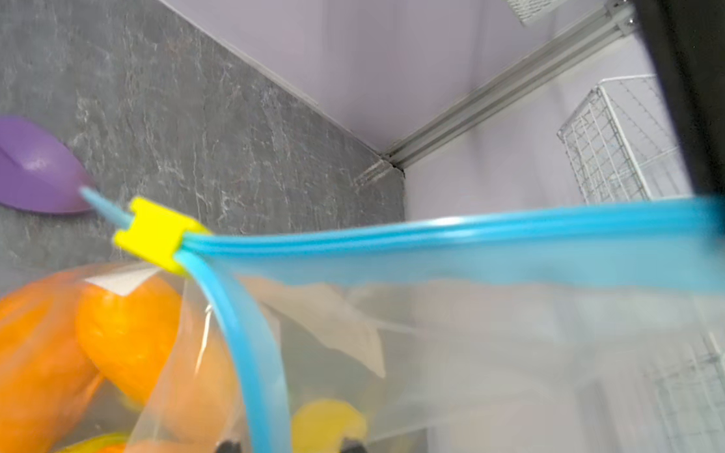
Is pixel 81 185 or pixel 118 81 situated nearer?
pixel 81 185

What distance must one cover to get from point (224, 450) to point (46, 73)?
39.9 cm

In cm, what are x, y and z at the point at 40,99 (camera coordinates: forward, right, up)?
(33.4, -27.9, 10.3)

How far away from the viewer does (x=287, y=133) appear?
0.574 meters

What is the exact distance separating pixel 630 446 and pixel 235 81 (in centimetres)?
55.1

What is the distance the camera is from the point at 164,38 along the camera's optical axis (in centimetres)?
47.0

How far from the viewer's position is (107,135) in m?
0.369

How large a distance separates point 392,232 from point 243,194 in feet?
1.347

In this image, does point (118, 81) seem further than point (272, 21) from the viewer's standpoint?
No

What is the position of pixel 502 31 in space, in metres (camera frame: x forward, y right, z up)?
(0.631, 0.180, 0.245)

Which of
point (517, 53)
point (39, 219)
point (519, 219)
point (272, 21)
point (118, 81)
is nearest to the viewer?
point (519, 219)

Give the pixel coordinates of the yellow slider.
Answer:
(155, 234)

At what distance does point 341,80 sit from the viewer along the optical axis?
2.145 ft

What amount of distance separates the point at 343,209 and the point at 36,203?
380 mm

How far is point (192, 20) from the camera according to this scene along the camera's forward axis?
1.794ft

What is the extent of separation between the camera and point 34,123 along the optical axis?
32.1cm

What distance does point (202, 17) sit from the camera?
544 millimetres

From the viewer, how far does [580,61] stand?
647mm
